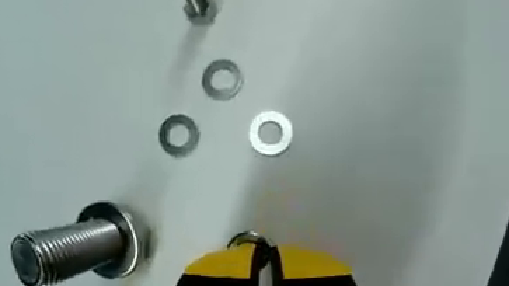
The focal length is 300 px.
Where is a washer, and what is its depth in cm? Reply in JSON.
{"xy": [268, 117], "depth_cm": 13.5}
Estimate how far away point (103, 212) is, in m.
0.114
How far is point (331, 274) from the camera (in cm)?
8.2
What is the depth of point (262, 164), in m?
0.131
